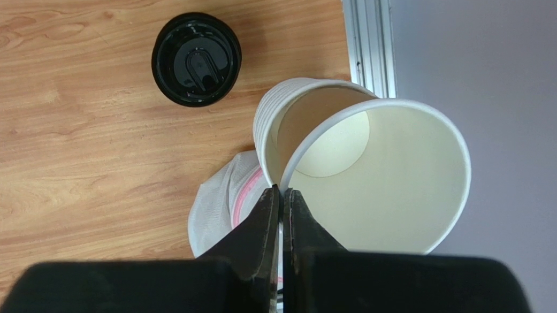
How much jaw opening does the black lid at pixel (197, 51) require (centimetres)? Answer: About 8.7cm across.
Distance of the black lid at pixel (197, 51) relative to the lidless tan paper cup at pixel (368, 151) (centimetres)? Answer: Roughly 23.3cm.
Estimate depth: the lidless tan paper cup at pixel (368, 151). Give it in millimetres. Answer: Close to 209mm.
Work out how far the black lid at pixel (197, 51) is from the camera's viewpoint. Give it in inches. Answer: Roughly 14.2in from the viewpoint.
